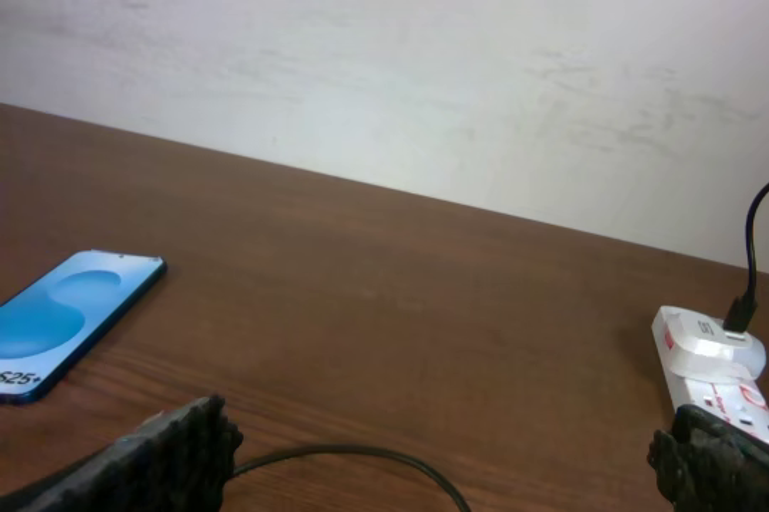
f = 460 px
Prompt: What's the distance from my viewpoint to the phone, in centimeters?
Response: 32.6 centimetres.

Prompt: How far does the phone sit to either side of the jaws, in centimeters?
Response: 27.9 centimetres to the left.

